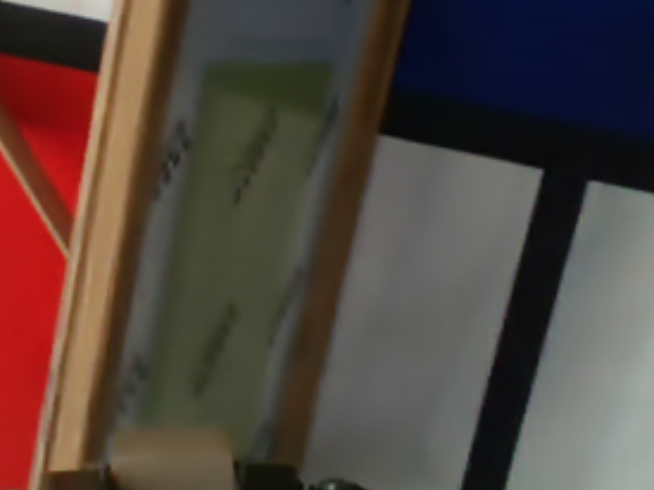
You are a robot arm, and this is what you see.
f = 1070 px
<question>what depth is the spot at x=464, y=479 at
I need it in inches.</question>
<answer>22.7in</answer>
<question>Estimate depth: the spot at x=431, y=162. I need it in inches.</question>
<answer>21.3in</answer>
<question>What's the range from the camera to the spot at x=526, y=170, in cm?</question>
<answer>54.0cm</answer>
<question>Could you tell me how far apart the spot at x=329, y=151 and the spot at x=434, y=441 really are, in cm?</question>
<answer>17.0cm</answer>
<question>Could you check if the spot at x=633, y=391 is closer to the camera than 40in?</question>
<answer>yep</answer>
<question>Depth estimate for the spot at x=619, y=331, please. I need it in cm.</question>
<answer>55.7cm</answer>
